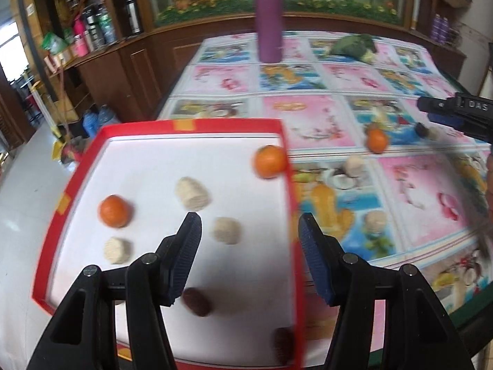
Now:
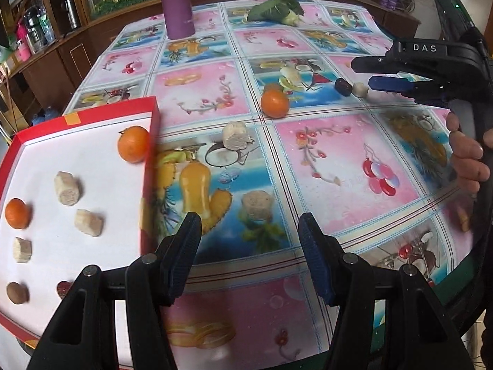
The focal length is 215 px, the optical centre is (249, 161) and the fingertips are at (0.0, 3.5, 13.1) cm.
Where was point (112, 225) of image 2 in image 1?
[250, 234]
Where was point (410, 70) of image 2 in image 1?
[465, 119]
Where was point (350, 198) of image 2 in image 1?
[431, 220]
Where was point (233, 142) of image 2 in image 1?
[354, 170]
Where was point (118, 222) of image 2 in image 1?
[258, 231]
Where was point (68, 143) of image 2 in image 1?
[178, 147]
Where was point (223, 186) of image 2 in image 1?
[347, 206]
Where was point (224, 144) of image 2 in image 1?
[346, 171]
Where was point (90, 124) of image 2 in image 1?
[205, 133]
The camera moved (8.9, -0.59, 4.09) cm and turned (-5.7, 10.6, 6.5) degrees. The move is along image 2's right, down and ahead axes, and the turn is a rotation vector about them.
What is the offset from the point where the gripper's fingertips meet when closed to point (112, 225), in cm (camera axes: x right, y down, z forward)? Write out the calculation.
In image 1: (250, 234)
Lens distortion: too large to triangulate
Estimated depth ≈ 15.1 cm
Right of the camera ≈ -11.8 cm
Down from the camera ≈ 5.5 cm
From the fingertips = (right, down, depth) − fingertips = (-11.8, 5.5, 15.1) − (0.0, 3.5, 13.1) = (-11.8, 2.0, 2.0) cm
Between the fingers? no
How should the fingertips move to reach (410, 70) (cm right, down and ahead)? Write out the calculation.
In image 1: (465, 119)
Lens distortion: too large to triangulate
Estimated depth ≈ 14.2 cm
Right of the camera ≈ 14.6 cm
Down from the camera ≈ -8.3 cm
From the fingertips = (right, down, depth) − fingertips = (14.6, -8.3, 14.2) − (0.0, 3.5, 13.1) = (14.6, -11.8, 1.1) cm
Between the fingers? no
